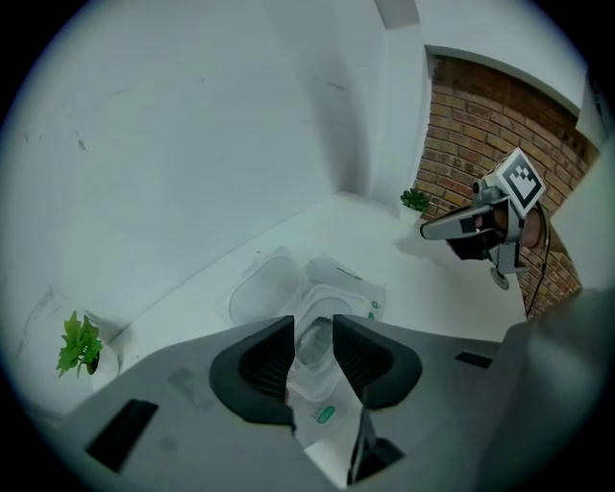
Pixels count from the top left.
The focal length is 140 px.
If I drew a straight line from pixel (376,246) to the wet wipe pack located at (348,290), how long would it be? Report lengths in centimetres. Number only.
15.0
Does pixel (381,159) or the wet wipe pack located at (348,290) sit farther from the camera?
pixel (381,159)
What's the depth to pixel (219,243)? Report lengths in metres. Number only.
0.229
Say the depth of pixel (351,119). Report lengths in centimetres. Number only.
33.4
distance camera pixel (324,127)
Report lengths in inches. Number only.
11.2
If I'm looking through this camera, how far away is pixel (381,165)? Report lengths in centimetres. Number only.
57.4
